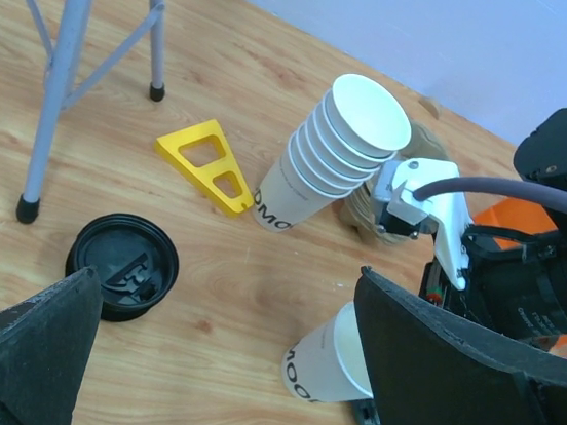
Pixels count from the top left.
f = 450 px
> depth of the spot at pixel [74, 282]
The z-distance from the camera to the spot at pixel [74, 282] is 11.8cm.
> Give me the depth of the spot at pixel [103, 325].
The distance from the camera to the spot at pixel [103, 325] is 38.5cm.
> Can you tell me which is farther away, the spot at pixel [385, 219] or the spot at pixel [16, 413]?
Looking at the spot at pixel [385, 219] and the spot at pixel [16, 413], the one further back is the spot at pixel [385, 219].
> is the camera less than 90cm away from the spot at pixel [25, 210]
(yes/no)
yes
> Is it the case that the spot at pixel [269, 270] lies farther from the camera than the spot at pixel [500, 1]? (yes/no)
no
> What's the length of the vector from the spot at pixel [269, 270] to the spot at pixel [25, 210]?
The direct distance between the spot at pixel [269, 270] and the spot at pixel [25, 210] works out to 26.8cm.
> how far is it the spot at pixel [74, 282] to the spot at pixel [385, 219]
Between the spot at pixel [74, 282] and the spot at pixel [385, 219], the distance is 20.1cm.
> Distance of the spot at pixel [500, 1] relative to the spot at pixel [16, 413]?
The actual distance between the spot at pixel [16, 413] and the spot at pixel [500, 1] is close to 91.2cm.
